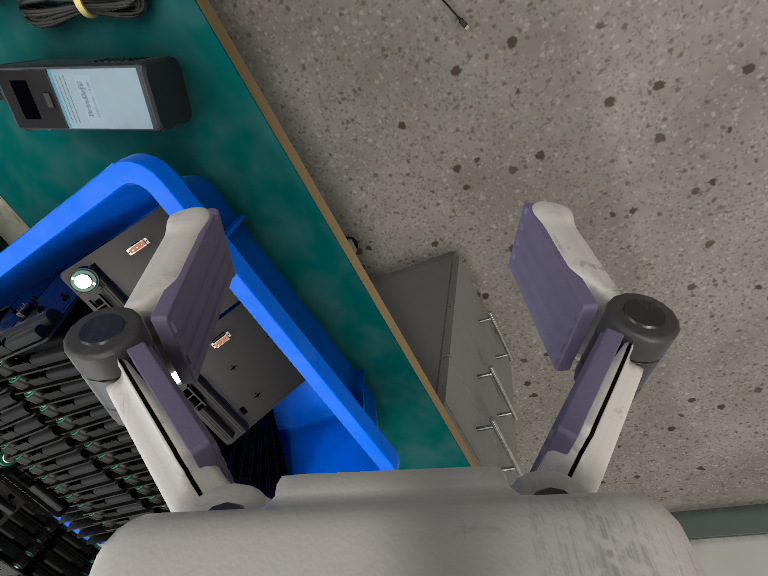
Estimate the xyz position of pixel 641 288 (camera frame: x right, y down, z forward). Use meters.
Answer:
(0.697, 0.001, 1.214)

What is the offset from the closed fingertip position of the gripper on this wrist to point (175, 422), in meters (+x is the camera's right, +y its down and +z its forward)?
(-0.033, 0.036, -0.058)

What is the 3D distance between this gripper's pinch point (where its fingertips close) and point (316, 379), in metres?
0.302

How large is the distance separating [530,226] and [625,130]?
108.0 cm

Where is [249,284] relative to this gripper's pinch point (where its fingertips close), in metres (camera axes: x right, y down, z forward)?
(-0.109, 0.010, 0.239)

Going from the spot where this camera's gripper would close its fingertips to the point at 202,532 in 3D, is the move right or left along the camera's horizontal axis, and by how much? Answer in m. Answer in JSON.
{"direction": "left", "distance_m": 0.018}

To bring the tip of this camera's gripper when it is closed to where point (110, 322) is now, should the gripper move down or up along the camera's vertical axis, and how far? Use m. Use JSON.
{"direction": "down", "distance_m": 0.020}

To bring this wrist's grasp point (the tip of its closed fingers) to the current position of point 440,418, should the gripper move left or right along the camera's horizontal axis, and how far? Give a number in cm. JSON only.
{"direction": "right", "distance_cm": 7.2}

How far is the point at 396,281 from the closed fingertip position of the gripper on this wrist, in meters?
1.130

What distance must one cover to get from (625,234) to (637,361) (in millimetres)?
1198

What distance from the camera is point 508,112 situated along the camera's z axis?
1043 millimetres

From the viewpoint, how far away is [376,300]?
48.9cm

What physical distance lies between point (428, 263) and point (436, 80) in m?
0.469

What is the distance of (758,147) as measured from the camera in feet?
3.238

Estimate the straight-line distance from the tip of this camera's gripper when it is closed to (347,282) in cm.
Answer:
33.4

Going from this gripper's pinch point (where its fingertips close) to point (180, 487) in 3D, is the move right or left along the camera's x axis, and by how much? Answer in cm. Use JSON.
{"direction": "left", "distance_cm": 3.1}

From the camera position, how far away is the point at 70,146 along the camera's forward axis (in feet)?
1.454

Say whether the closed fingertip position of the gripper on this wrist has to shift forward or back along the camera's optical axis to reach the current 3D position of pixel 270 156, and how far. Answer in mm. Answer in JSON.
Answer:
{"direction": "forward", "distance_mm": 274}

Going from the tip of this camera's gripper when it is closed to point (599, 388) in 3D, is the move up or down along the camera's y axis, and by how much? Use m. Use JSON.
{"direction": "down", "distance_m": 0.032}

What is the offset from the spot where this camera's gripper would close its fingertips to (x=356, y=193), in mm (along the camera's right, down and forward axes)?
(-72, -244, 1085)
